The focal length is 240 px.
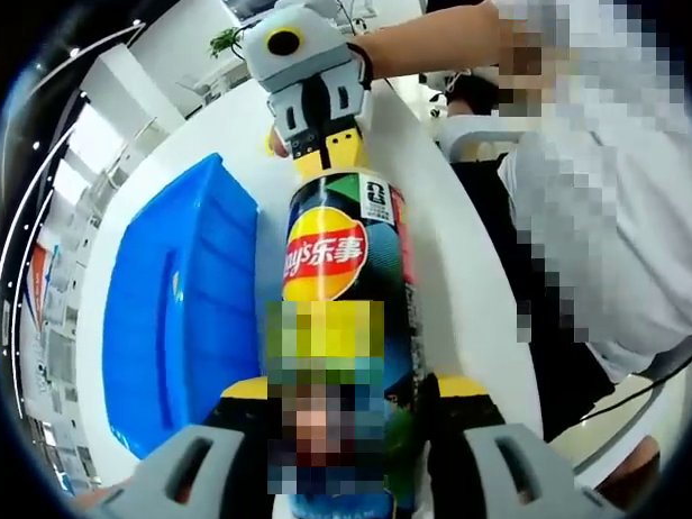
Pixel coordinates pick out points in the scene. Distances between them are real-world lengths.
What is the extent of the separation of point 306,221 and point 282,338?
50mm

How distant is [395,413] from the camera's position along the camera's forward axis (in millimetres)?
68

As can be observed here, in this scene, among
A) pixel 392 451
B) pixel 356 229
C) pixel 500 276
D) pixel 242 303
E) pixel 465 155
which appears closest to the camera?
pixel 392 451

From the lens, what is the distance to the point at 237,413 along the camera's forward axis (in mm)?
65

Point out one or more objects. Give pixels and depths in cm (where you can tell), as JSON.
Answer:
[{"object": "white table", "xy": [458, 273], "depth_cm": 13.8}, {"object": "chip container", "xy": [340, 261], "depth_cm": 8.8}, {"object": "blue box", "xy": [176, 306]}]

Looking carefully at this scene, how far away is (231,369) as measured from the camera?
120mm

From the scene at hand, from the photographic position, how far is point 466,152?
324mm

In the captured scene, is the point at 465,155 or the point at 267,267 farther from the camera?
the point at 465,155

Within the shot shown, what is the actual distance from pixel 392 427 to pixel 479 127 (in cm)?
40.0

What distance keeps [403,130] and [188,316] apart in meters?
0.23

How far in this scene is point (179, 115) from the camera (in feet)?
8.59

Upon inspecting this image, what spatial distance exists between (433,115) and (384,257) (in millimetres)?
1548

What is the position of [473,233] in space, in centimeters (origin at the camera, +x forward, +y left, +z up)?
(14.4, -8.7, 1.8)

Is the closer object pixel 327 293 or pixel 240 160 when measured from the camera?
pixel 327 293

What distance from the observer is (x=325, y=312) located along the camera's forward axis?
0.263 ft

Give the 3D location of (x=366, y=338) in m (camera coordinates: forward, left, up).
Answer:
(0.076, -0.007, -0.026)

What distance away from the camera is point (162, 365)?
17.3cm

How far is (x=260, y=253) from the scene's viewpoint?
0.630 ft
